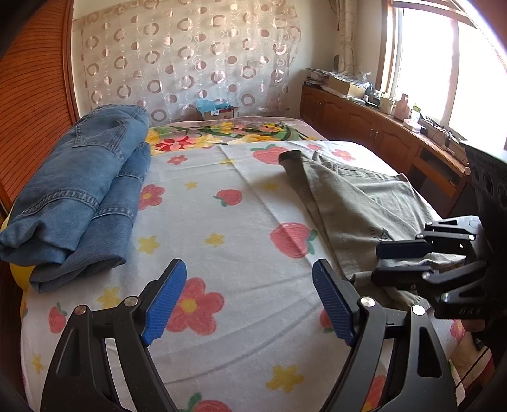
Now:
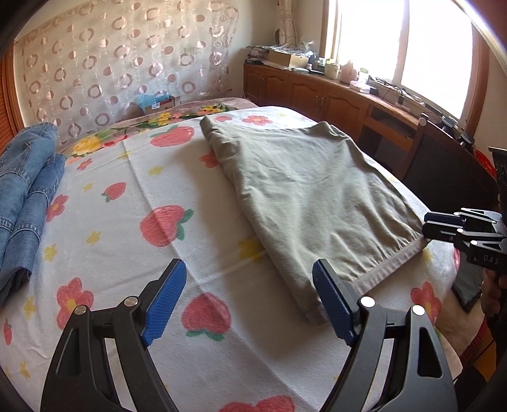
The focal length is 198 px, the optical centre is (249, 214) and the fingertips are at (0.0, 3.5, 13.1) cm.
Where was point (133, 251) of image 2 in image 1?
[267, 259]
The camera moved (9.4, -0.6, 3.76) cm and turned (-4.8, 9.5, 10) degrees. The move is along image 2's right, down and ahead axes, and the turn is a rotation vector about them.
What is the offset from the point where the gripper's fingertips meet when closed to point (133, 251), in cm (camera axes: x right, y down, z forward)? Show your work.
Same point in image 1: (267, 259)
Lens distortion: too large to triangulate
Estimated depth: about 14.8 cm
Right of the camera: about -10.1 cm
Down from the camera: about 3.3 cm
From the fingertips = (right, down, depth) - fingertips = (-10.1, 3.3, 14.8) - (0.0, 3.5, 13.1) = (-10.1, -0.2, 1.7) cm
Would the fingertips close on that exact spot? no
